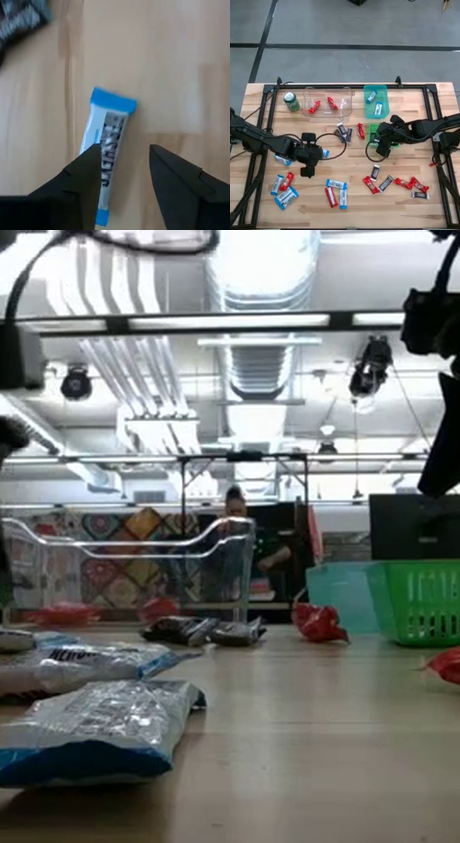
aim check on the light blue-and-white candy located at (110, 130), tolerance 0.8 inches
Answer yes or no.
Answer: Yes.
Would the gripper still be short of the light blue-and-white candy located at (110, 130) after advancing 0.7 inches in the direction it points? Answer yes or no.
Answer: Yes.
